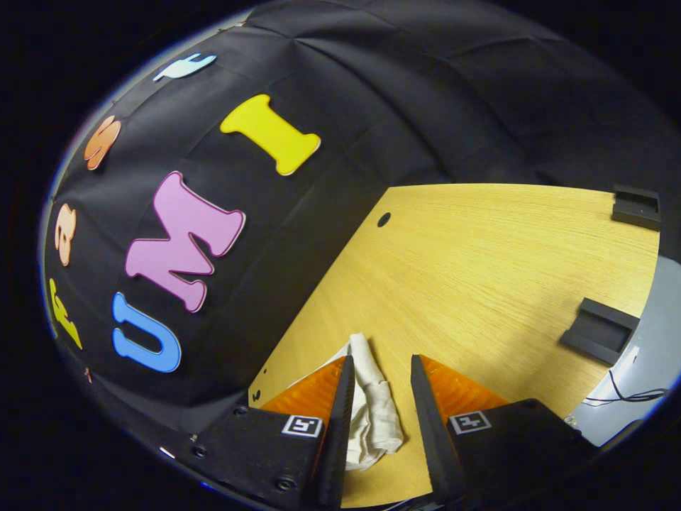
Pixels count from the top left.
<question>Depth check: which is nearer the camera, pixel column 234, row 231 or pixel column 399, row 333?</question>
<answer>pixel column 399, row 333</answer>
<question>Estimate the camera's range to pixel column 438, row 296.</question>
<answer>13.5 in</answer>
<question>60 in: is pixel column 191, row 301 farther than that from the camera? (Y/N)</question>
<answer>N</answer>
<question>what is distance of pixel column 288, row 364 to the camera</question>
<answer>26.6 in</answer>
<question>I want to know how far pixel column 277, row 240 is from the camera.</question>
<answer>28.1 in</answer>
